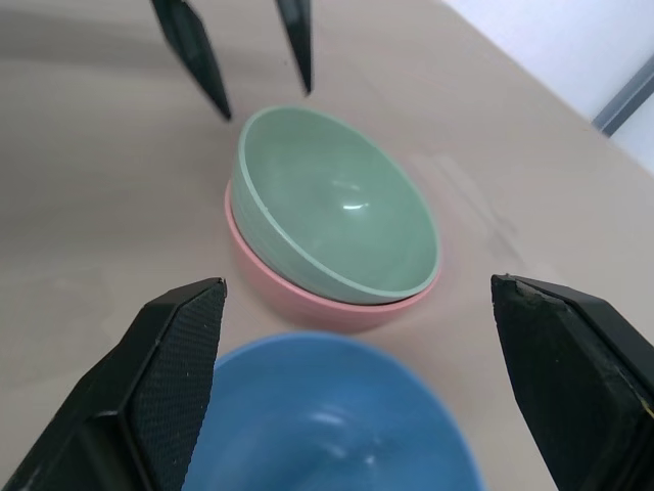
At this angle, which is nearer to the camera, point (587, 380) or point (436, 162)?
point (587, 380)

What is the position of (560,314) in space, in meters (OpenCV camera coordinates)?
(0.043, 0.012, 0.072)

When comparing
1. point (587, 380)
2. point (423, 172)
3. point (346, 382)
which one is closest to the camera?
point (587, 380)

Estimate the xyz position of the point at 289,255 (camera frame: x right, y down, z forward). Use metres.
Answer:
(-0.016, 0.005, 0.197)

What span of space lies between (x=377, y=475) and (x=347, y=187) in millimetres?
184

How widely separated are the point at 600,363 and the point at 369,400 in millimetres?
148

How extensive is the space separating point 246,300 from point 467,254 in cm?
19.1

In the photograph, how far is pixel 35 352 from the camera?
19.4 cm

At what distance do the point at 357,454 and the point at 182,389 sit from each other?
0.151 meters

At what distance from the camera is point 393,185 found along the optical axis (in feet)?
0.943

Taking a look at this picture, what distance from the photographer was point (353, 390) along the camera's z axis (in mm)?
196

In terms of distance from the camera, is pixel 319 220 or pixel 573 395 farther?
pixel 319 220

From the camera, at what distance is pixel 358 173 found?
29.4 centimetres

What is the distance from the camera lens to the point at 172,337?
2.74 inches

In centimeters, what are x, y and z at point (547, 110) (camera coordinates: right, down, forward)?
(36.0, -21.4, 63.7)

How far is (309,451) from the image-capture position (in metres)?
0.193

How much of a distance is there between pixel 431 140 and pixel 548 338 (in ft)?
1.262

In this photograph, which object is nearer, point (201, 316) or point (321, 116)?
point (201, 316)

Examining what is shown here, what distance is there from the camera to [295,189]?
0.277 metres

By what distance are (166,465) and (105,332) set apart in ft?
0.552

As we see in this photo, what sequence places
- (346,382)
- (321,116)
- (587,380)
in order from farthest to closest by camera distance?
(321,116) > (346,382) > (587,380)

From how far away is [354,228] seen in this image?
0.292 meters

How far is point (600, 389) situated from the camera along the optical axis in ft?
0.201
